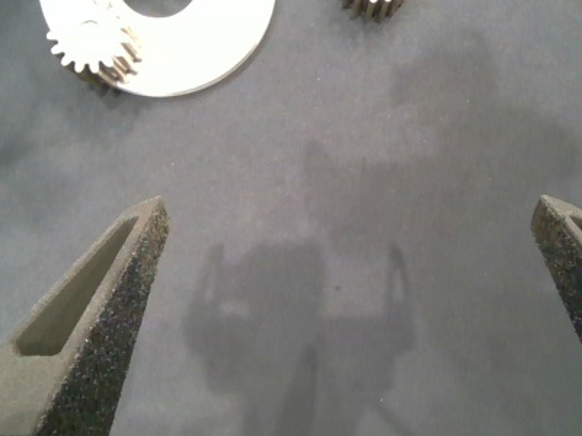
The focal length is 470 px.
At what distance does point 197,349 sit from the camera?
277mm

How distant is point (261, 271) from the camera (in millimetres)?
280

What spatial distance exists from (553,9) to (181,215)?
0.258 metres

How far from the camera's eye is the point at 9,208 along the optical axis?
282 mm

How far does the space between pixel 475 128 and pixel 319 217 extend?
10.8 centimetres

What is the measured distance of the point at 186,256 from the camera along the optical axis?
280 millimetres

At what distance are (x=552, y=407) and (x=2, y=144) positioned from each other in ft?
1.192

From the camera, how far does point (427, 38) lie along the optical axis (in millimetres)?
285

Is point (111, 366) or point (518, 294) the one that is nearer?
point (111, 366)

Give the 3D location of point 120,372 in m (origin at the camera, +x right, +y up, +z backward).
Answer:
(-0.035, -0.031, -0.095)

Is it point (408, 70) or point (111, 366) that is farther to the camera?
point (408, 70)

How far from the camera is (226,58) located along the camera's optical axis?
0.915ft

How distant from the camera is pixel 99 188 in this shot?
28.3 centimetres

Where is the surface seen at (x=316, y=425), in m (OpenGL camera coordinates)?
(0.015, -0.123, -0.274)

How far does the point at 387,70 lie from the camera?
0.285 metres

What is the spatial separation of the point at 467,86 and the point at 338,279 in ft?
0.461

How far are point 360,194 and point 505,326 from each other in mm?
118

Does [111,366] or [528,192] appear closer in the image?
[111,366]

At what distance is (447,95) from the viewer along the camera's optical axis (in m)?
0.284

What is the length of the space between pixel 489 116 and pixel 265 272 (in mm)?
164

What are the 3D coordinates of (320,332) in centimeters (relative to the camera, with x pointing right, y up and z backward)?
(1.8, -6.8, -27.7)
